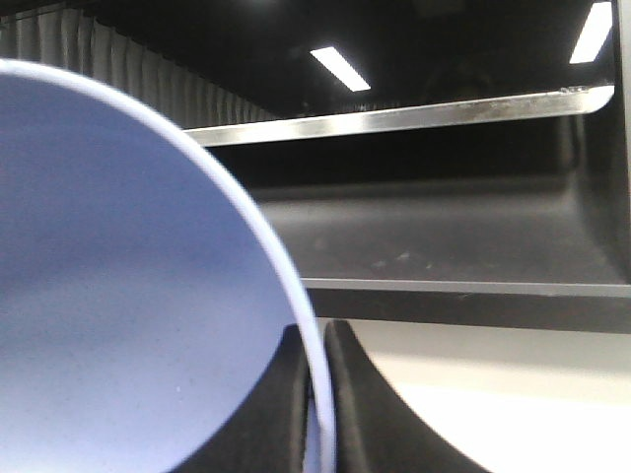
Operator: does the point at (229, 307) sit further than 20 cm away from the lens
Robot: no
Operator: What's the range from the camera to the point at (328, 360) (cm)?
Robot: That's 9.4 cm.
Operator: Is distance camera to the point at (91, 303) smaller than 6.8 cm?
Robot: no
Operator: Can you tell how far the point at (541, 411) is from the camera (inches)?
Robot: Maybe 12.8 in.
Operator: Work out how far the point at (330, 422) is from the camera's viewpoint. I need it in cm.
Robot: The camera is 8.7 cm from the point at (330, 422).
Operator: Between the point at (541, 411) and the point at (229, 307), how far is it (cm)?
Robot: I get 27.5 cm.
